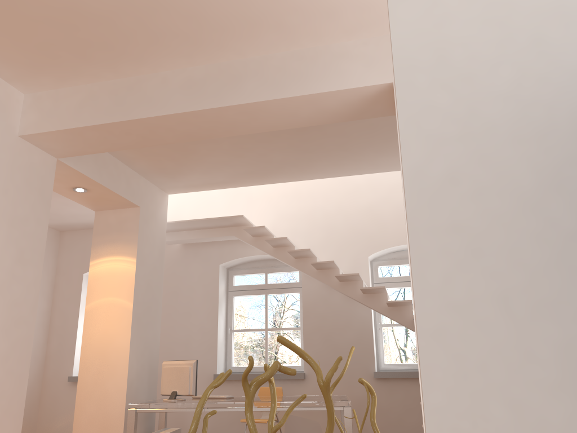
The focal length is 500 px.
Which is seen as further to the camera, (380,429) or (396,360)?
(396,360)

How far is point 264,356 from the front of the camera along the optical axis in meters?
9.31

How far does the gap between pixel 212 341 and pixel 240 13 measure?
17.2ft

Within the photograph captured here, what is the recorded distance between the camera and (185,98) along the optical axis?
13.0ft

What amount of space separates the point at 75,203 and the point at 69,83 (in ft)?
11.0

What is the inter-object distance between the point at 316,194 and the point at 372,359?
2.57m

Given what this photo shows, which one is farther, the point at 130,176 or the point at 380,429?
the point at 380,429

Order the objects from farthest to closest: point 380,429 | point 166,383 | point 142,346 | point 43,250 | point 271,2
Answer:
point 380,429 > point 142,346 > point 166,383 > point 43,250 > point 271,2

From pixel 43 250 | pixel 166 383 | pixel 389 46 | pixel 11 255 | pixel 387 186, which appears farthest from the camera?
pixel 387 186

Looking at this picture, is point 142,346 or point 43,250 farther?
point 142,346

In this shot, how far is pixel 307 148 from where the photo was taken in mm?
5547

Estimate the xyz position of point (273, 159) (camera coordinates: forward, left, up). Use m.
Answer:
(5.81, 0.18, 0.67)

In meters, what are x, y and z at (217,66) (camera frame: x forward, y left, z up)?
(3.96, 0.56, 1.19)

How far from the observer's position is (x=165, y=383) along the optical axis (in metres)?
5.57

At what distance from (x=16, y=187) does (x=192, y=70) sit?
70.6 inches

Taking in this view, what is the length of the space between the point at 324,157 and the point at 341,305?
2.40 m

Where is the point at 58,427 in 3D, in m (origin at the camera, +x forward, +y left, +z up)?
(7.64, 3.51, -3.22)

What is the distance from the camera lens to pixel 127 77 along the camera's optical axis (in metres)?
4.16

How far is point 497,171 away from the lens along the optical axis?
2.50 ft

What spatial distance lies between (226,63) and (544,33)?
3399 millimetres

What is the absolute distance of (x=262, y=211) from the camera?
7.84 metres

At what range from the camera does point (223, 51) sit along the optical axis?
383cm

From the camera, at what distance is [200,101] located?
12.8 feet
